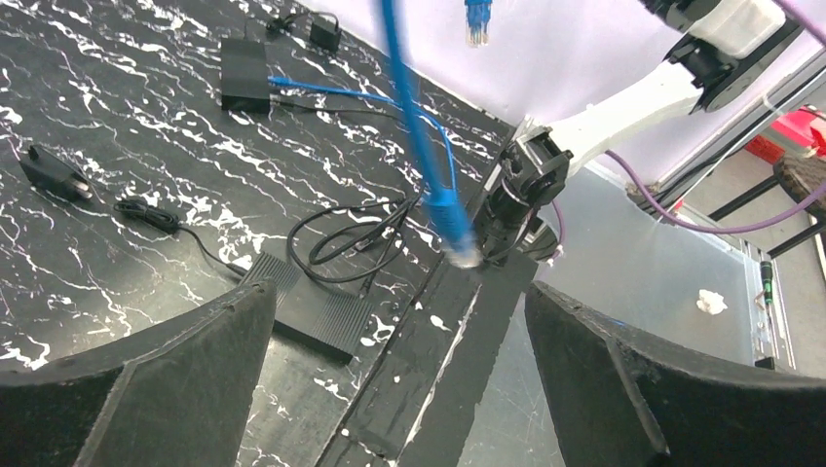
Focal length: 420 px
**How far apart sideways are the gripper tips and the blue connector @ (x=474, y=28), and in what direction?
[1] left 4 cm [2] right 4 cm**
2

**Measured only along the gripper's pointing direction, how far away from the fingertips is the blue connector @ (x=474, y=28)?
[1] 10 cm [2] 16 cm [3] 4 cm [4] 6 cm**
2

